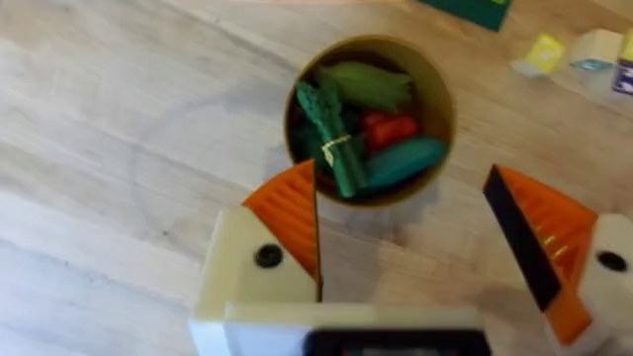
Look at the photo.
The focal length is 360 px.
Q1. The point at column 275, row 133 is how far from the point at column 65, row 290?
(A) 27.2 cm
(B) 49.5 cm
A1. (A) 27.2 cm

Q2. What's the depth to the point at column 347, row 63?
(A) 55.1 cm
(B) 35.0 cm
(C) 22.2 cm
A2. (B) 35.0 cm

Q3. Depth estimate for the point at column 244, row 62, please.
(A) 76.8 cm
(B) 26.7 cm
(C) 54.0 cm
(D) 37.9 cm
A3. (D) 37.9 cm

